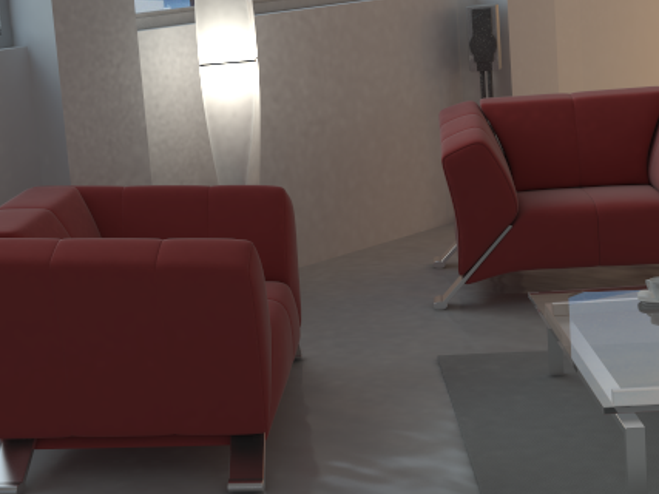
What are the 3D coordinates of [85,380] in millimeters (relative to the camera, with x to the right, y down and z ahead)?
(-704, 387, 3927)

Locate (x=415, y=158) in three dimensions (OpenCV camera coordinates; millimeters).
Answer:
(432, -451, 7023)

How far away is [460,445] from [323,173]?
2.62m

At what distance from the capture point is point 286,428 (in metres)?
4.36

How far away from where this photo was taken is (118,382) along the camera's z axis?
392 centimetres

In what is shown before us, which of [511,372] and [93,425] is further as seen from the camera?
[511,372]

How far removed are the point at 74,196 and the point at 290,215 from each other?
2.45 feet

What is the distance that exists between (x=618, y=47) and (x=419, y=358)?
3824 millimetres

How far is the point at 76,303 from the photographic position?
3844 mm

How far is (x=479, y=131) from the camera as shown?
18.4 feet

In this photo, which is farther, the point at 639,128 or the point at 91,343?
the point at 639,128

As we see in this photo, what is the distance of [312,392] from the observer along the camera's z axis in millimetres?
4685

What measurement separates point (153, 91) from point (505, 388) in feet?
6.83

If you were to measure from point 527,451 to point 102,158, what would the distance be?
7.15ft

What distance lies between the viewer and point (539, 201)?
222 inches

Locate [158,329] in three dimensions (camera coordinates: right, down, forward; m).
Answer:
(-0.48, 0.23, 3.86)

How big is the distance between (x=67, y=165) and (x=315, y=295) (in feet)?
4.27

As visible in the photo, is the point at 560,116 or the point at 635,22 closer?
the point at 560,116

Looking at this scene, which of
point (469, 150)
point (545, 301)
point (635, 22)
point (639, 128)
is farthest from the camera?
point (635, 22)

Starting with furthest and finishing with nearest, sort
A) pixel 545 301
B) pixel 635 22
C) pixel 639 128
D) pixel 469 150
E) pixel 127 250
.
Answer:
pixel 635 22
pixel 639 128
pixel 469 150
pixel 545 301
pixel 127 250

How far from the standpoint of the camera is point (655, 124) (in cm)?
605

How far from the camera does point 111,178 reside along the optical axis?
17.7ft

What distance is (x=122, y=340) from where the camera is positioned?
388 centimetres
